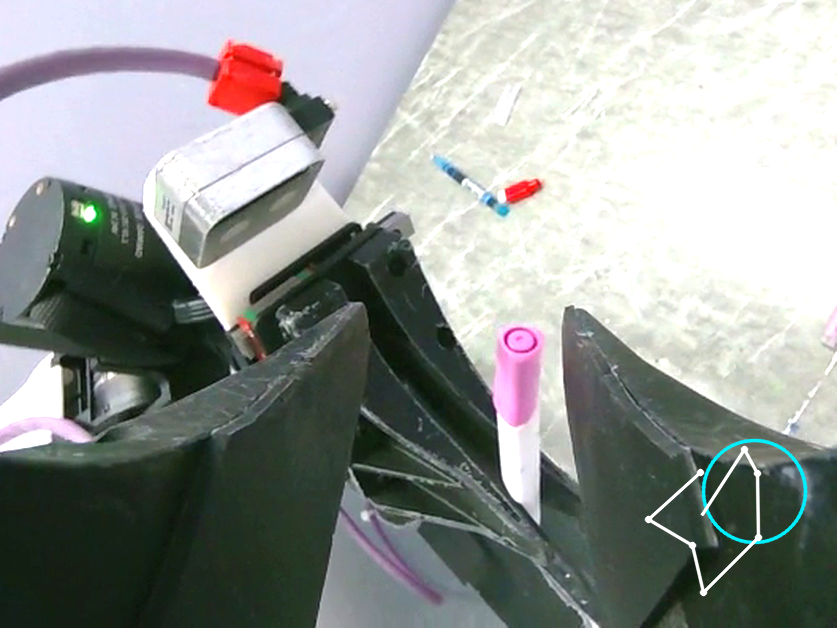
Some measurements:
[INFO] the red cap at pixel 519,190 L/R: right
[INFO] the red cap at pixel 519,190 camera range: 56.6 cm
